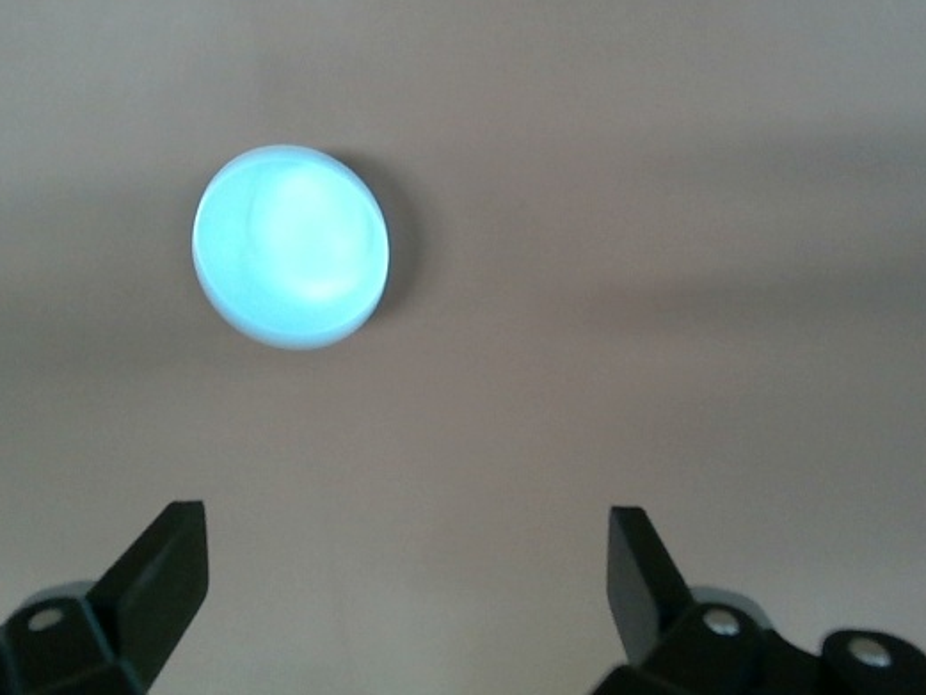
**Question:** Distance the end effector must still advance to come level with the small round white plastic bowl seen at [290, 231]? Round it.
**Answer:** Around 0.30 m forward.

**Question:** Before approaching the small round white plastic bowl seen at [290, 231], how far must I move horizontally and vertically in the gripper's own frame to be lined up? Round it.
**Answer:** The gripper should go 0.10 m to the left and 0.05 m up.

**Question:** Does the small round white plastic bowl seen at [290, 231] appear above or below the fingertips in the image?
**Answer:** In the image, the small round white plastic bowl seen at [290, 231] is above the fingertips.

